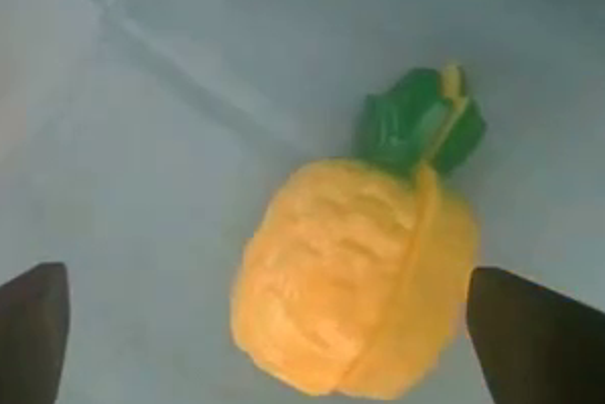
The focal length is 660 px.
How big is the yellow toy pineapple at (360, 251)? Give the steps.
Physical size ≈ 7.4 cm
Endpoints: (326, 393), (402, 77)
Size in pixels = sqrt((402 - 326)^2 + (393 - 77)^2) = 325 px
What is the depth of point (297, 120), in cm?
17.0
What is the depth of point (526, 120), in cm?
16.3
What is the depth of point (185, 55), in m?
0.17
